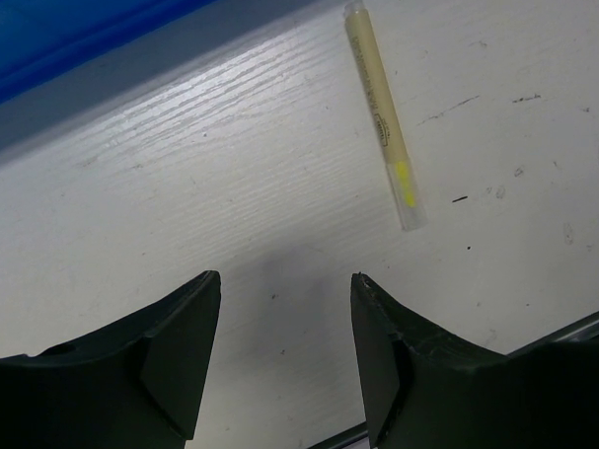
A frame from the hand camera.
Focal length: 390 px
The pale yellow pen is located 13.6 cm from the end effector's fingertips.
